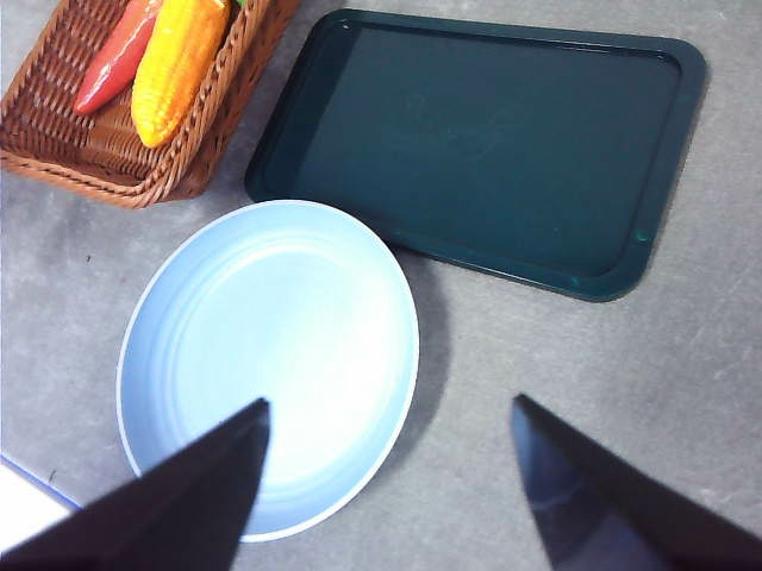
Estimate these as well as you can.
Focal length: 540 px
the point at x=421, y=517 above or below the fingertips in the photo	below
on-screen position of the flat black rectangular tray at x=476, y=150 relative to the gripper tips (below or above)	above
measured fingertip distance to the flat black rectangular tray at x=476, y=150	10 inches
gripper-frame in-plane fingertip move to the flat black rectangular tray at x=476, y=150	right 2 inches; up 1 inch
